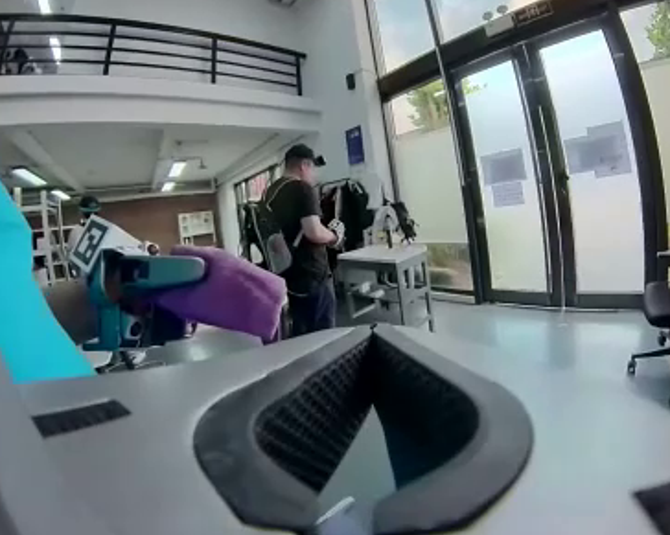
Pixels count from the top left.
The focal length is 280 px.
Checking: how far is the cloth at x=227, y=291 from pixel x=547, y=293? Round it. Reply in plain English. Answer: ~2.8 m
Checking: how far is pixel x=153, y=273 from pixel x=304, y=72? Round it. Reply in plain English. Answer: ~4.5 m
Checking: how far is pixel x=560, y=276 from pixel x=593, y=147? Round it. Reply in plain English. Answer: ~1.2 m
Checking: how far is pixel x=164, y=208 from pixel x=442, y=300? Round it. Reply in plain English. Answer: ~6.9 m
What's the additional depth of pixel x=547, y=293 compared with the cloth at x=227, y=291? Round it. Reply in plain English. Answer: 1.9 m, approximately.
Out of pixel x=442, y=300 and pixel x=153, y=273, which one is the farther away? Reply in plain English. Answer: Farther: pixel x=442, y=300
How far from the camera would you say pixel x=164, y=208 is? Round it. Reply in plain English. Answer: The depth is 6.6 m.
